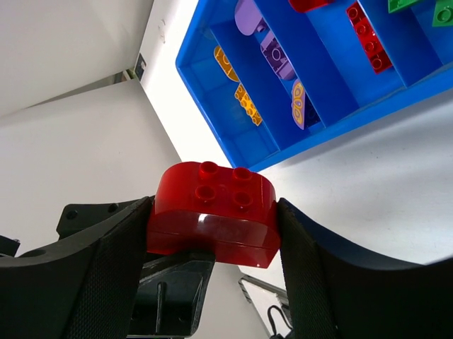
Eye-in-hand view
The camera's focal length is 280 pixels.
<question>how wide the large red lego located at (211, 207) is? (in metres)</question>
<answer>0.056 m or so.</answer>
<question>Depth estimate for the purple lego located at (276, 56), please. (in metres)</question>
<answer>About 0.327 m from the camera.</answer>
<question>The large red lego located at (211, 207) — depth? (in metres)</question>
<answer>Depth: 0.119 m.</answer>
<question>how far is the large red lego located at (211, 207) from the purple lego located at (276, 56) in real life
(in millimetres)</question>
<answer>Straight line: 267 mm.</answer>
